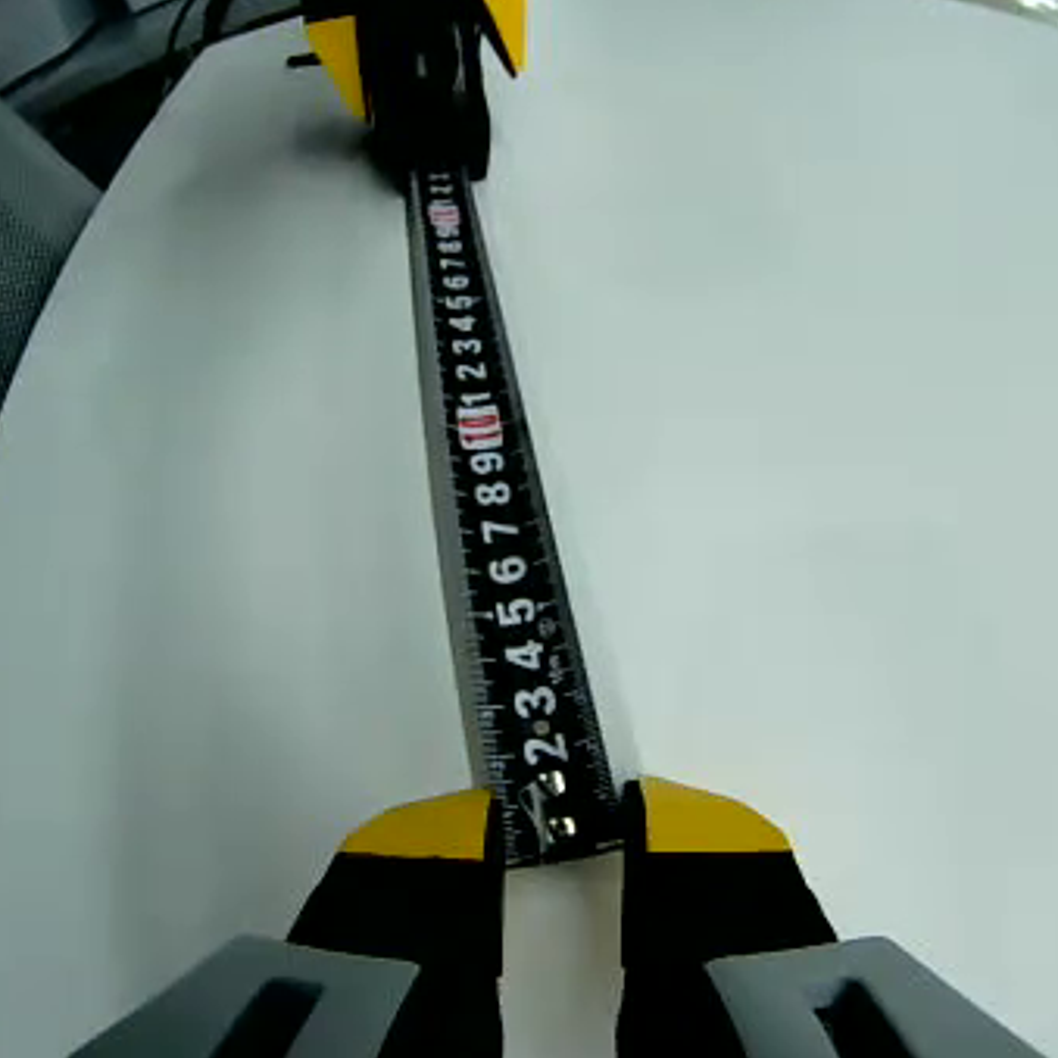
The physical width of the tape measure located at (529, 694) comes out to 2.6 cm.
From the look of it, the tape measure located at (529, 694) is 12.6 cm from the camera.
